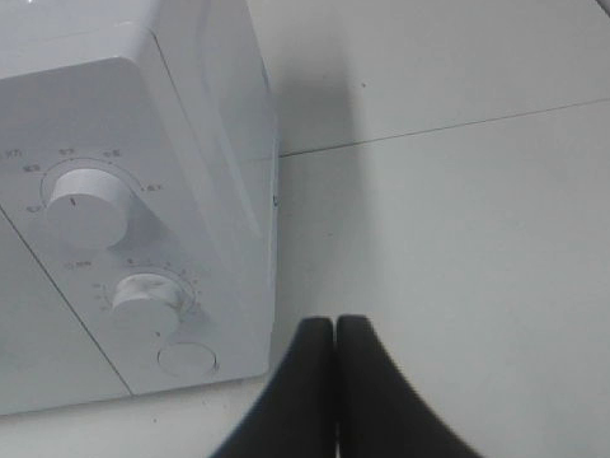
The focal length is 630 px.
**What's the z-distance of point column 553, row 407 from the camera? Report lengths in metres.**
roughly 0.382 m

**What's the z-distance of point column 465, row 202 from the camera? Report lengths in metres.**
roughly 0.513 m

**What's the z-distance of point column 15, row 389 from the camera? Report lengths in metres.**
roughly 0.413 m

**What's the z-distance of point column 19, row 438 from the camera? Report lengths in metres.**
roughly 0.438 m

